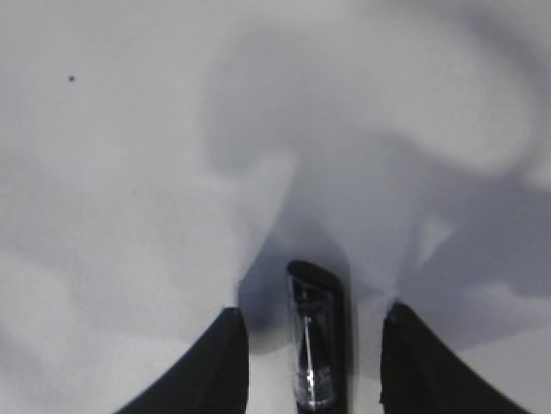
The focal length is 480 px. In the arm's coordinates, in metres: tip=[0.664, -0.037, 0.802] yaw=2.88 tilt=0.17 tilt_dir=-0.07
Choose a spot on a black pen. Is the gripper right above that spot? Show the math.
Black pen: pixel (316, 367)
Going straight down, the gripper lands at: (312, 320)
Offset right in the image ≈ 0.002 m
Offset up in the image ≈ -0.007 m
Image right, in the arm's axes = (cos(yaw), sin(yaw)) = (cos(2.88), sin(2.88)) = (-0.966, 0.259)
Image up, in the arm's axes = (-sin(yaw), cos(yaw)) = (-0.259, -0.966)
Move = offset right × image right + offset up × image up = 0.002 × (-0.966, 0.259) + (-0.007) × (-0.259, -0.966) = (0.000, 0.007) m
New position = tip + move = (0.664, -0.037) + (0.000, 0.007) = (0.664, -0.030) m
Length of the move = √(0.000² + 0.007²) = 0.007 m
Lined up (within 0.02 m)? 0.007 < 0.02, so yes
